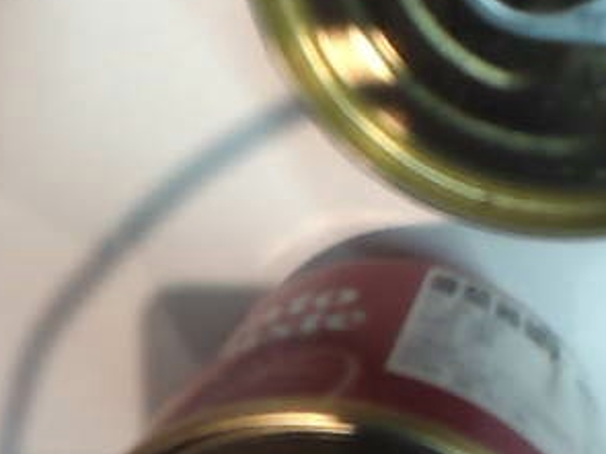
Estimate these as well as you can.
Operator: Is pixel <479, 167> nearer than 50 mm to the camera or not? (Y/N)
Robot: N
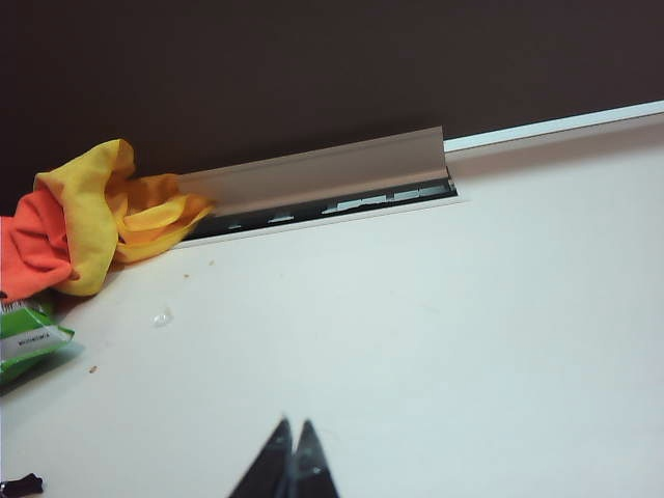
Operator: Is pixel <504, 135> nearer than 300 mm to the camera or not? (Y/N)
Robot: N
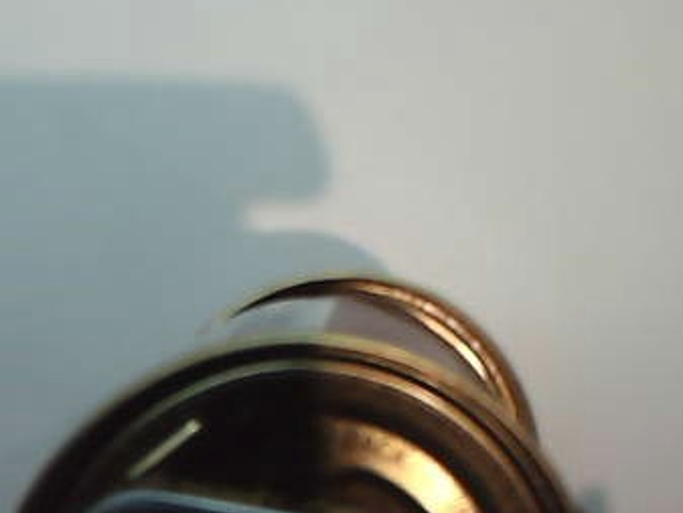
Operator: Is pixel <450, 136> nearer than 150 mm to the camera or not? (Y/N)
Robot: N
